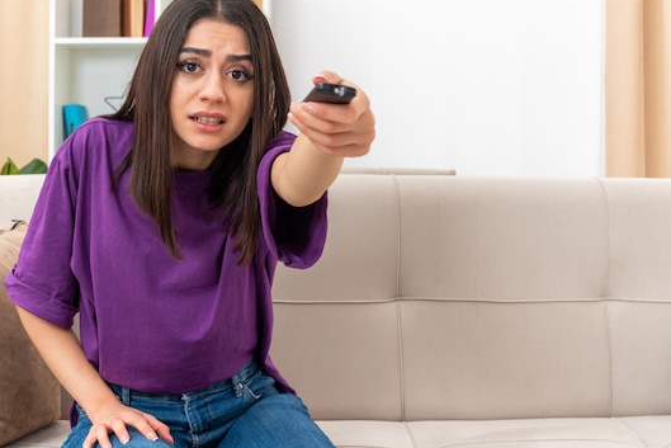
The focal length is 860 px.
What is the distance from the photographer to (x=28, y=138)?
3.26 m

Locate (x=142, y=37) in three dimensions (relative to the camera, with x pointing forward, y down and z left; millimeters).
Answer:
(3039, -667, 689)

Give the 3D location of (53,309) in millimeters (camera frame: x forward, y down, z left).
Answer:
(1244, 124, 412)

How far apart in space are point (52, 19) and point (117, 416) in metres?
2.19

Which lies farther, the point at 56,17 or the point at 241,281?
the point at 56,17

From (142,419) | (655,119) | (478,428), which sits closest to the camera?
(142,419)

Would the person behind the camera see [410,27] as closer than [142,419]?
No

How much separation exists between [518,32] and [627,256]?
1.57 metres

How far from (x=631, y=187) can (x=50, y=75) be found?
2.12 m

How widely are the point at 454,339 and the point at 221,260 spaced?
60 centimetres

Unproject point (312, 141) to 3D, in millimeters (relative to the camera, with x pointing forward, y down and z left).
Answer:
(1012, -98, 27)

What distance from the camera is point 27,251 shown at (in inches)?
49.6

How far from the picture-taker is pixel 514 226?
1.74 m

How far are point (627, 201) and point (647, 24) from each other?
1.30 meters

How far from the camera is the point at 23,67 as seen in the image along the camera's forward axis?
3.24 m

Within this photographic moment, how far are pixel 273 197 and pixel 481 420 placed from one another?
741 millimetres

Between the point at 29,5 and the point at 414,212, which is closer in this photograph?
the point at 414,212

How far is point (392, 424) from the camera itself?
1642mm

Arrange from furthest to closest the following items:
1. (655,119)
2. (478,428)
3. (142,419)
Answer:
1. (655,119)
2. (478,428)
3. (142,419)

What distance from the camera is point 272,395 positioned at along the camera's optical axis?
134 cm

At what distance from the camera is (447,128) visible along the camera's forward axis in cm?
316

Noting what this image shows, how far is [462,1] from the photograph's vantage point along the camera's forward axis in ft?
10.3

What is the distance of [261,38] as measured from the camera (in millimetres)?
1272
